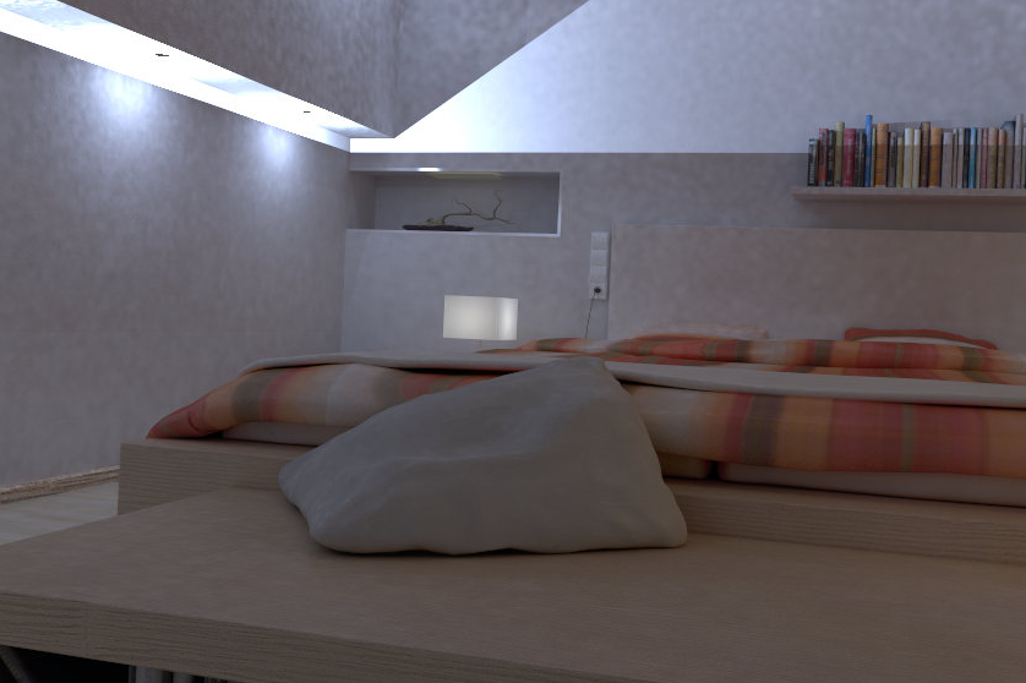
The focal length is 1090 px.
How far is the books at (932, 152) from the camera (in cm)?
420.0
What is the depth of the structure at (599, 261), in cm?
467.5
